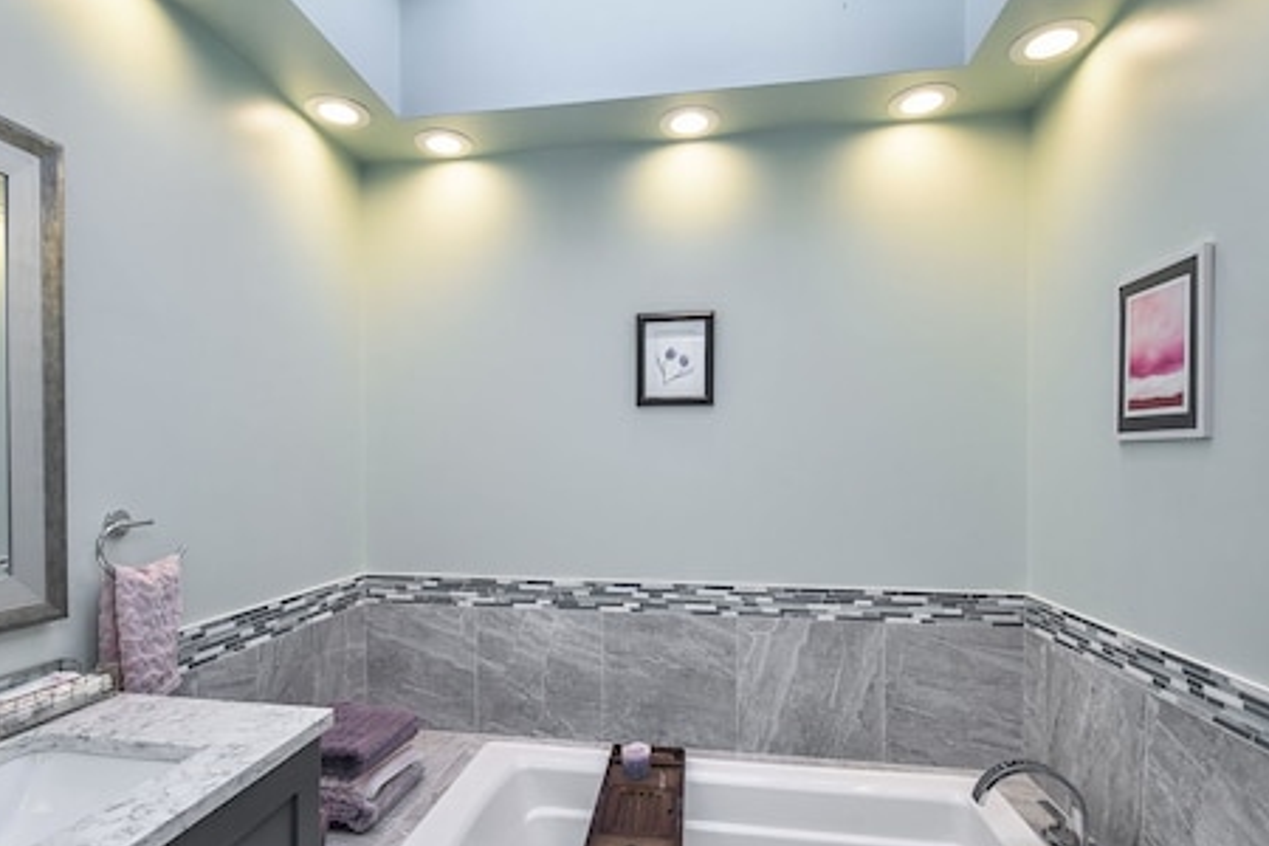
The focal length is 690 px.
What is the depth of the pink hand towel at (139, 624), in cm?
151.7
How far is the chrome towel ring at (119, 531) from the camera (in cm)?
154.2
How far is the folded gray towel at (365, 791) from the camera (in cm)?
191.0
